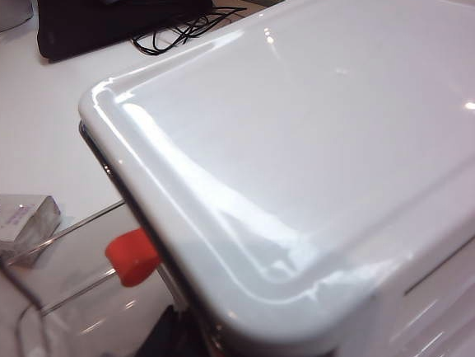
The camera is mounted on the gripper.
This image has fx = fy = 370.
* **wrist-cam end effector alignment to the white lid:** right by 30 millimeters and up by 32 millimeters
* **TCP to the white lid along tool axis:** 33 millimeters
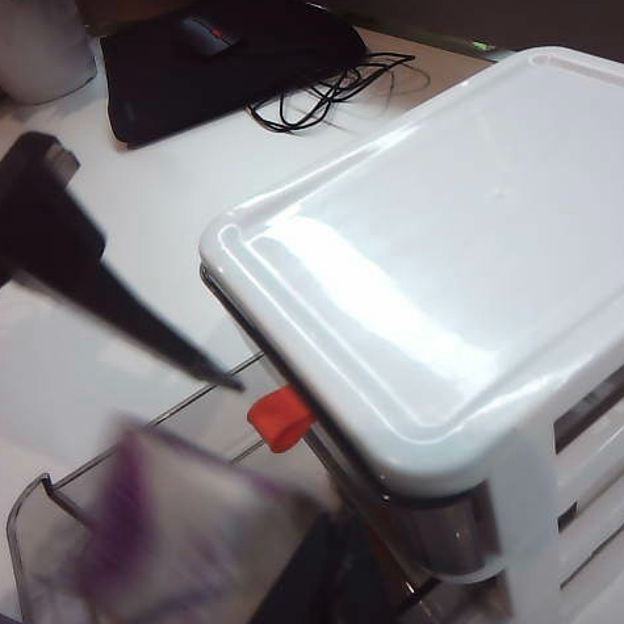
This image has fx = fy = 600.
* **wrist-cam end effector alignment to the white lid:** right by 27 millimeters and up by 5 millimeters
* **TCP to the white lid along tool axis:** 85 millimeters
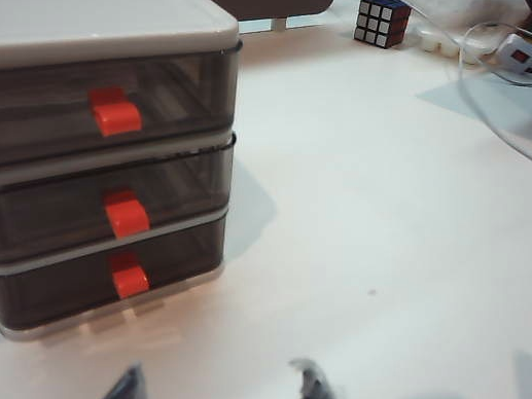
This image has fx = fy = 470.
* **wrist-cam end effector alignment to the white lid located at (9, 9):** left by 110 millimeters and up by 50 millimeters
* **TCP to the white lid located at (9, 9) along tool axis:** 161 millimeters
